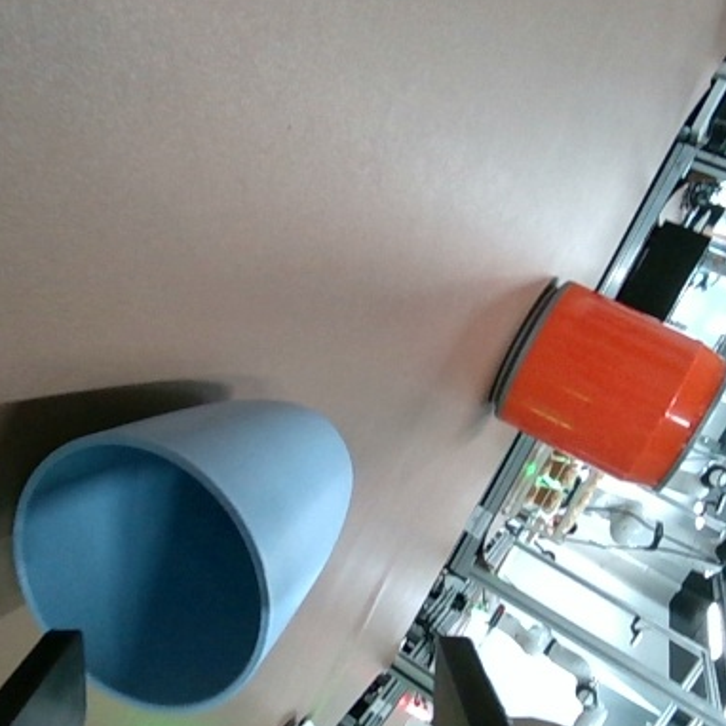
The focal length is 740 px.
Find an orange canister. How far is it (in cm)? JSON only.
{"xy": [614, 382], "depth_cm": 77.1}
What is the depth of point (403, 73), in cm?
27.3
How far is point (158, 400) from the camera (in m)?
0.238
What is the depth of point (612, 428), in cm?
78.1
